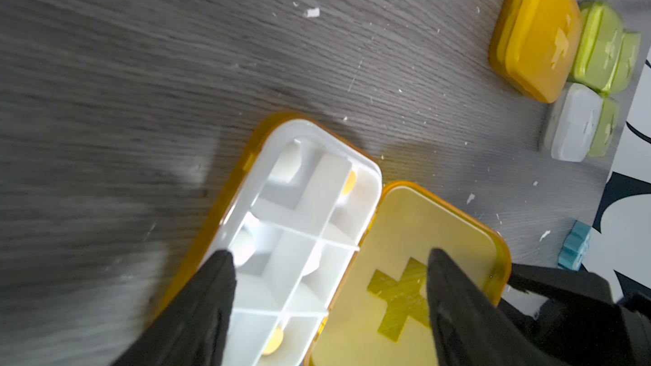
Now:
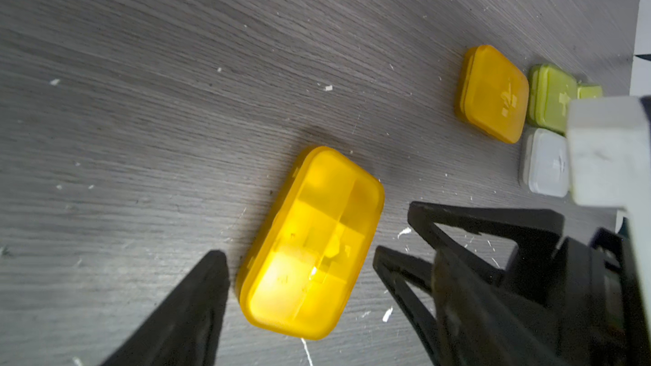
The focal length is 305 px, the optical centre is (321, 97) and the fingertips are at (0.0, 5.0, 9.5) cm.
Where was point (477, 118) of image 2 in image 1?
[520, 71]
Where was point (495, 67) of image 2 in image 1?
[553, 0]
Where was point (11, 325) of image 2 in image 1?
out of view
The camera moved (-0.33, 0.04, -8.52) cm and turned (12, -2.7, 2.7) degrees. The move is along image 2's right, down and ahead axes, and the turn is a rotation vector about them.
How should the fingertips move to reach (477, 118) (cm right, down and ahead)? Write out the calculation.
Same point in image 1: (520, 71)
Lens distortion: small
With the camera's turn undone = (520, 71) rotated by (-12, 2.7, -2.7) degrees = (541, 125)
Disparity in x = 541 - 477 = 64 px
Pixels from centre = 541 - 321 = 220 px
Depth = (focal length * move right - pixels from centre * move ahead) / disparity = (305 * (-0.33) - 220 * (-8.52)) / 64 = (-100.65 - (-1874.4)) / 64 = 1773.75 / 64 = 27.7 cm
Right of the camera = (x - centre x) * depth / focal length = (477 - 321) * 27.7 / 305 = 14.2 cm
Down from the camera = (y - centre y) * depth / focal length = (118 - 97) * 27.7 / 305 = 1.9 cm
From the fingertips = (right, down, depth) - fingertips = (14.2, 1.9, 27.7) - (0.0, 5.0, 9.5) = (14.2, -3.1, 18.2) cm
Between the fingers? no
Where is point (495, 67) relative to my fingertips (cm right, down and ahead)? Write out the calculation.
Same point in image 1: (553, 0)
Lens distortion: small
With the camera's turn undone = (553, 0) rotated by (-12, 2.7, -2.7) degrees = (561, 54)
Disparity in x = 561 - 495 = 66 px
Pixels from centre = 561 - 321 = 240 px
Depth = (focal length * move right - pixels from centre * move ahead) / disparity = (305 * (-0.33) - 240 * (-8.52)) / 66 = (-100.65 - (-2044.8)) / 66 = 1944.15 / 66 = 29.5 cm
Right of the camera ~ 16.9 cm
Down from the camera ~ -2.7 cm
From the fingertips = (right, down, depth) - fingertips = (16.9, -2.7, 29.5) - (0.0, 5.0, 9.5) = (16.9, -7.7, 20.0) cm
Between the fingers? no
